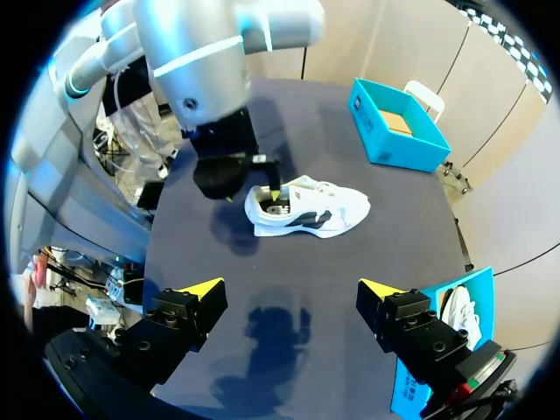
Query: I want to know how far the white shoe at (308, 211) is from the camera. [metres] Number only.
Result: 0.352
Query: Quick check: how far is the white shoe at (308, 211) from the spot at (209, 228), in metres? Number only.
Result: 0.246
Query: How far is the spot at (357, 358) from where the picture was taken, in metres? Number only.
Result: 0.309
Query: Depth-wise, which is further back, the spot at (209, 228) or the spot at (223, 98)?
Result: spot at (209, 228)
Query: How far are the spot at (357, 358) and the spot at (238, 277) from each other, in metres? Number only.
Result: 0.336
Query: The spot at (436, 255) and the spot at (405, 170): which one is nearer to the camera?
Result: spot at (436, 255)
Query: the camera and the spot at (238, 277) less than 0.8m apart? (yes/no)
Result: yes
